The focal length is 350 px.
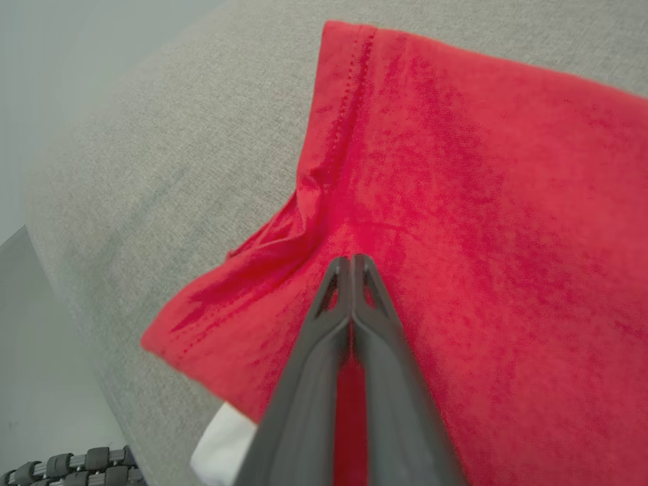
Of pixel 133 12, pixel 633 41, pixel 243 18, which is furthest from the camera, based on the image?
pixel 133 12

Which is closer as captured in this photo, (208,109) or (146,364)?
(146,364)

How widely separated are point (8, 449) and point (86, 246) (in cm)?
53.7

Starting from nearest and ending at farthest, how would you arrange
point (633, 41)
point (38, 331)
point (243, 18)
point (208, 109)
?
point (633, 41) → point (208, 109) → point (243, 18) → point (38, 331)

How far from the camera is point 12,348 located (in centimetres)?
64.4

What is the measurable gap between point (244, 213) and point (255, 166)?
0.03 m

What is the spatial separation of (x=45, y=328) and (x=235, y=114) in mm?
654

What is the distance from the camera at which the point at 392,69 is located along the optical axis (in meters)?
0.12

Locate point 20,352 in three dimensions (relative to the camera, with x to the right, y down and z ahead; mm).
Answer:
(-547, 198, 631)

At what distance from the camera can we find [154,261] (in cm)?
20.0

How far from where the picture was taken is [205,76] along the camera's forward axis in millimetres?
290

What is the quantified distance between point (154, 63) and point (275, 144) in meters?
0.25

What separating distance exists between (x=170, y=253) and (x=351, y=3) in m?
0.24

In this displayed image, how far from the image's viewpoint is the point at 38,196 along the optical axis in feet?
1.00

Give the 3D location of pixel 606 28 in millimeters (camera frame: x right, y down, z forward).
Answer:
(152, -115, 172)

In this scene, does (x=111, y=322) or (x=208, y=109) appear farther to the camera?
(x=208, y=109)

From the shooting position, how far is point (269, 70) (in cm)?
25.5

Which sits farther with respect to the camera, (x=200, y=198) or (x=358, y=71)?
(x=200, y=198)

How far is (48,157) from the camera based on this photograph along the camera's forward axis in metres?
0.33

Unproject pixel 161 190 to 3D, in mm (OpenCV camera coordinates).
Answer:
(-104, -34, 226)

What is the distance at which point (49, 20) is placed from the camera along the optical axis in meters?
0.68

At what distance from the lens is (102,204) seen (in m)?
0.25

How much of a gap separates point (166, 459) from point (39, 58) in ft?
2.89
